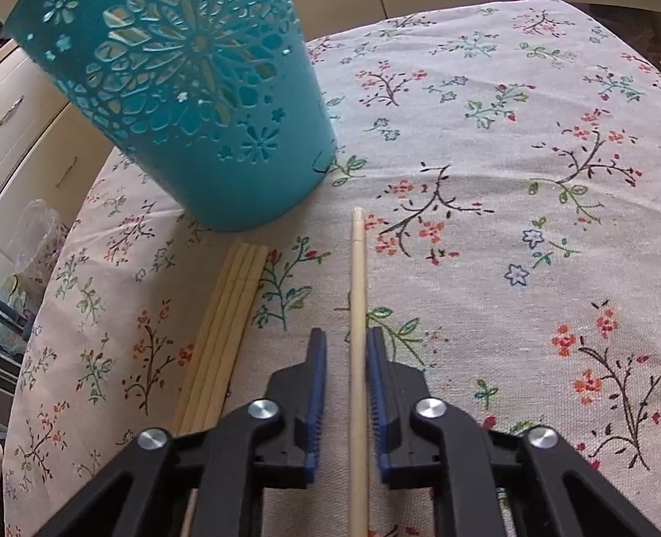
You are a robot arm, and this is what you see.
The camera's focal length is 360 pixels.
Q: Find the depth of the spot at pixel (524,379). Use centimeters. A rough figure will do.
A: 10
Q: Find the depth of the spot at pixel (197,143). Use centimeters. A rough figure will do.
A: 13
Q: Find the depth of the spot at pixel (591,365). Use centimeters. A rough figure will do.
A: 9
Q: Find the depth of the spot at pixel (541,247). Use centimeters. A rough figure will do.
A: 12
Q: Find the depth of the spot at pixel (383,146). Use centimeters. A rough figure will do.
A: 18
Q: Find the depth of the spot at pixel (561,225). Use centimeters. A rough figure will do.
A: 12
